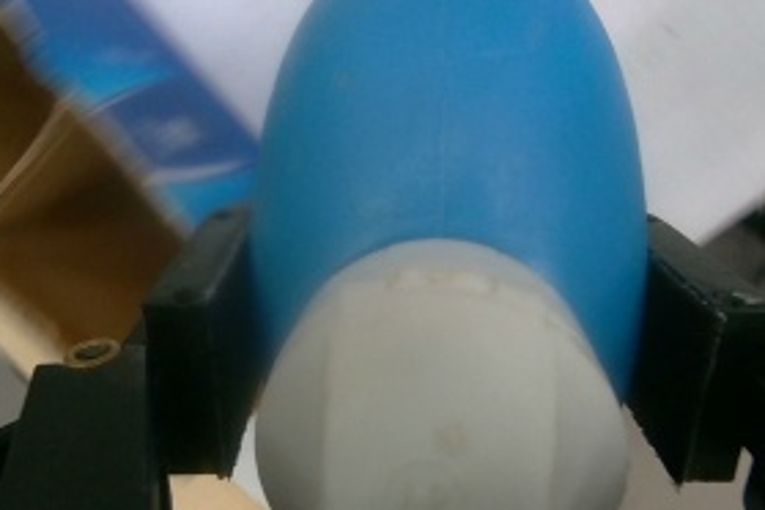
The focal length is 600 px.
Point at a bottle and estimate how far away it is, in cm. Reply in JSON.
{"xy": [451, 223], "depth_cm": 7.3}
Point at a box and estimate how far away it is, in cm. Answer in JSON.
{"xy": [15, 132], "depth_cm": 33.9}
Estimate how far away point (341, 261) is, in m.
0.076
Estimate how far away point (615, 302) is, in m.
0.079
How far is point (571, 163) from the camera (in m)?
0.078
